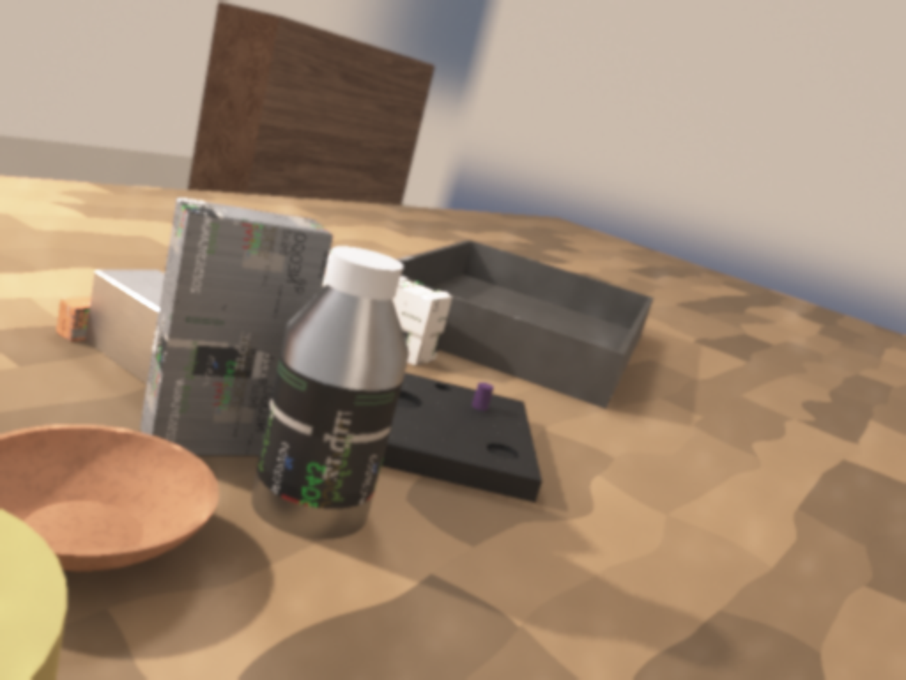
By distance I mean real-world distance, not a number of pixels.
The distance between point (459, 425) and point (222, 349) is 0.15 meters.
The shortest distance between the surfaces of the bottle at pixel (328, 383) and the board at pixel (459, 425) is 0.03 meters.
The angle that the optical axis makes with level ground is 16 deg.
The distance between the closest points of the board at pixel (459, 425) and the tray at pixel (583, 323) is 0.08 meters.
